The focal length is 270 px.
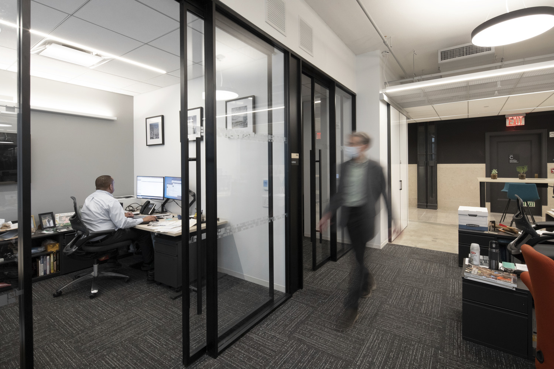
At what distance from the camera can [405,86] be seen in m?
3.82

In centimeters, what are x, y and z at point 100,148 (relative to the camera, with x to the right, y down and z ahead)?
(-266, -54, 410)

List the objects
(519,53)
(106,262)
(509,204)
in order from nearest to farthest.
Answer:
(106,262) < (519,53) < (509,204)

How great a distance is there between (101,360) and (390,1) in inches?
159

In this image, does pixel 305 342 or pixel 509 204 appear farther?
pixel 509 204

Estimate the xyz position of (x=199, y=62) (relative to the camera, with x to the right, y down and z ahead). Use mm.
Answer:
(-505, -795, 1771)

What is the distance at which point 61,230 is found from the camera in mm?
3289

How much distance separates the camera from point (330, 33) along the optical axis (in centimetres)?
339

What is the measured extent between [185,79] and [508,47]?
481cm

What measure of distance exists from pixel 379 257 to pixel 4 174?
3.79 m

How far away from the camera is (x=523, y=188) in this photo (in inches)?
205

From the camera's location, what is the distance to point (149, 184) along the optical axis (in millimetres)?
3979

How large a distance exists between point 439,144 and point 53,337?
348 inches

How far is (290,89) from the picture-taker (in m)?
2.55

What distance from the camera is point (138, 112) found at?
14.5 feet

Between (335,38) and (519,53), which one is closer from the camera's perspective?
(335,38)

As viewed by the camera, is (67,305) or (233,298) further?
(67,305)

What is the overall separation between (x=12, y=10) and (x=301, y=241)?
249 cm

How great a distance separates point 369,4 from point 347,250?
10.1ft

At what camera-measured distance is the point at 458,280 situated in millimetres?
2959

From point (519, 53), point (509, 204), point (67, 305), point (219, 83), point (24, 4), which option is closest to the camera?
point (24, 4)

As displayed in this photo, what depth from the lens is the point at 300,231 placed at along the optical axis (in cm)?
276

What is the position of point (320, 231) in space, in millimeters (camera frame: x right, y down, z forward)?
(491, 542, 3113)
